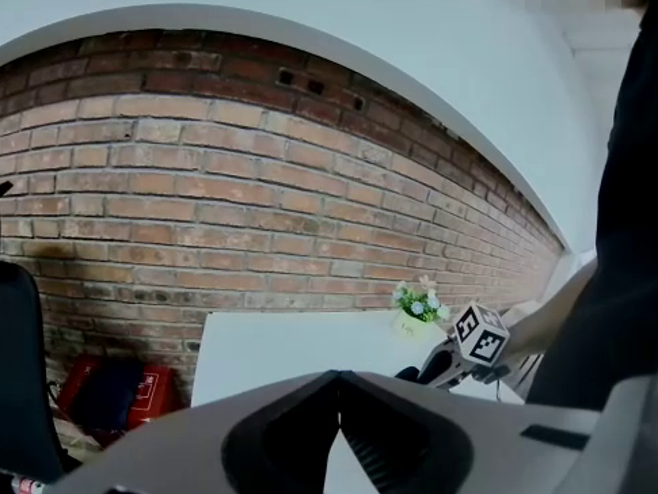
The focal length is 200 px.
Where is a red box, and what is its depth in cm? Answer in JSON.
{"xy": [158, 398], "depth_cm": 43.6}
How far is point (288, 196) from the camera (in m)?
0.498
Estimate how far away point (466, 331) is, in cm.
31.2
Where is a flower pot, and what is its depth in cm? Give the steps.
Location: (407, 326)
Endpoints: (394, 319), (425, 333)
Size in the image = sqrt((425 - 394)^2 + (333 - 319)^2) = 34 px
True size: about 11.1 cm
Distance from the camera = focal length * true size / size in the image = 200 * 11.1 / 34 = 65.3 cm
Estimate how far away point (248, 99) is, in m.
0.368
